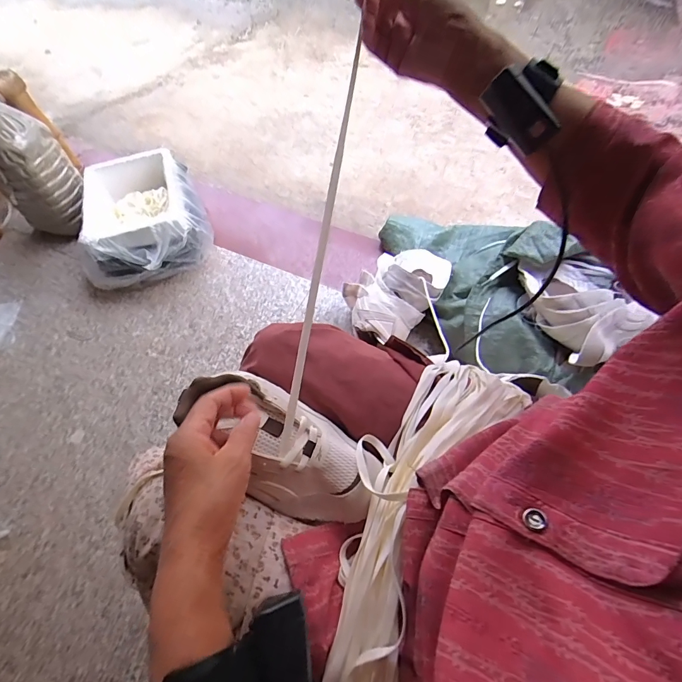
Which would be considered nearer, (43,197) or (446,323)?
(446,323)

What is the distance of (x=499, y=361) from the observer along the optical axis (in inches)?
31.02

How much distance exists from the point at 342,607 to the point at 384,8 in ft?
1.796

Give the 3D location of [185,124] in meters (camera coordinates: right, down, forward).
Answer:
(-0.680, -0.948, 1.672)

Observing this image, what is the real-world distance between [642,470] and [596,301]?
62.3 centimetres

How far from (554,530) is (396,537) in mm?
145

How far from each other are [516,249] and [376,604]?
0.749 m

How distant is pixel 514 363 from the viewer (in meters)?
0.781

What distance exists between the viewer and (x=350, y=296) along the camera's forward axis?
93.8 centimetres

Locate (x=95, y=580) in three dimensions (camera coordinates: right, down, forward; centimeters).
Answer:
(-46.3, 45.0, 72.0)

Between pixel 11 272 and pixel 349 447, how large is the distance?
1.308 metres

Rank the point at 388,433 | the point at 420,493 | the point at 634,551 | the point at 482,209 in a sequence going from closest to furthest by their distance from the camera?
the point at 634,551 < the point at 420,493 < the point at 388,433 < the point at 482,209

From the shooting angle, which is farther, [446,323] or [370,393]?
[446,323]

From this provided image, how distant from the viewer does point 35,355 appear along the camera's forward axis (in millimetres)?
989

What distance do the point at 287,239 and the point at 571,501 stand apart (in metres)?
1.056

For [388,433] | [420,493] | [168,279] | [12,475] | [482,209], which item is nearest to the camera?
[420,493]

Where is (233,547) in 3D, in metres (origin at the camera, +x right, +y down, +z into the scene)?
(-0.097, 0.186, 0.346)

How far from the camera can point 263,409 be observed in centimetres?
39.1

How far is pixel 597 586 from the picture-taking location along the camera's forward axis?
19.5 centimetres

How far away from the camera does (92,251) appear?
968 mm

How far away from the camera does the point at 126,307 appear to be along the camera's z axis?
1.059m

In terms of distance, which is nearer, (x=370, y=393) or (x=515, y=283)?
(x=370, y=393)

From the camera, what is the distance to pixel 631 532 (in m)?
0.195
